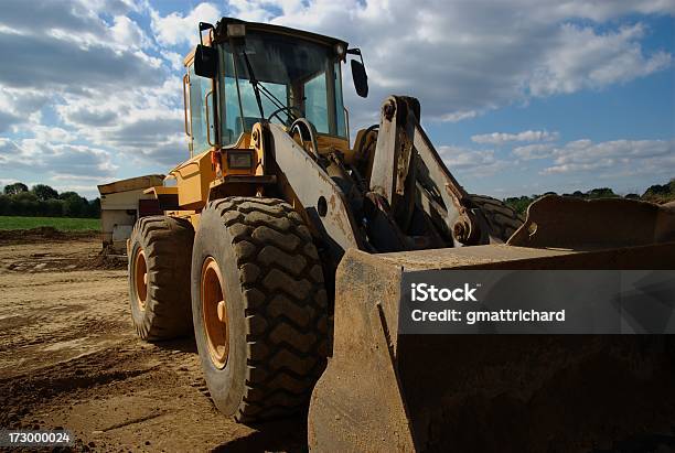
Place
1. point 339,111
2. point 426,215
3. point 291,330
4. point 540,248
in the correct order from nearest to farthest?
point 540,248 → point 291,330 → point 426,215 → point 339,111

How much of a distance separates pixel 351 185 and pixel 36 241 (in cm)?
2352

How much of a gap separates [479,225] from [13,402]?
3.56 meters

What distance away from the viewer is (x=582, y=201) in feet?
6.81

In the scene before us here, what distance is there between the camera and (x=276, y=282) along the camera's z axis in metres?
2.92

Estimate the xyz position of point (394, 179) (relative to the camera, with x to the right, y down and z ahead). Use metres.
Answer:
(0.38, -0.32, 3.52)

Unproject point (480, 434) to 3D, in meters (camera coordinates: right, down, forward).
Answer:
(0.53, 0.78, 1.97)

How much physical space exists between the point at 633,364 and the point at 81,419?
336 cm

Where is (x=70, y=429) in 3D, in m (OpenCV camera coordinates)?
(-1.72, 1.30, 3.40)

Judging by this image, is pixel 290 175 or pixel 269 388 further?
pixel 290 175

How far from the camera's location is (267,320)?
286 cm

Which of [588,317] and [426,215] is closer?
[588,317]

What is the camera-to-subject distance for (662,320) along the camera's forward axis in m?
2.36

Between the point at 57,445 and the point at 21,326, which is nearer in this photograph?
the point at 57,445

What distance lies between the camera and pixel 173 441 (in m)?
3.18

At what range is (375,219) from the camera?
3.51 metres

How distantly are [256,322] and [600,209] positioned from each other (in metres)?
1.76

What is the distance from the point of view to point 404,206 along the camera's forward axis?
11.8 feet

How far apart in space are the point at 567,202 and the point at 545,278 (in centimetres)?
31

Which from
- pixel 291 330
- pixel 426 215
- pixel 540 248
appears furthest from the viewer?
pixel 426 215

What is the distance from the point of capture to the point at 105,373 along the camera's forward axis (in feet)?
15.0

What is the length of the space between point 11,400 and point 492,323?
3690 mm

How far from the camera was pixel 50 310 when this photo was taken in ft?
25.4
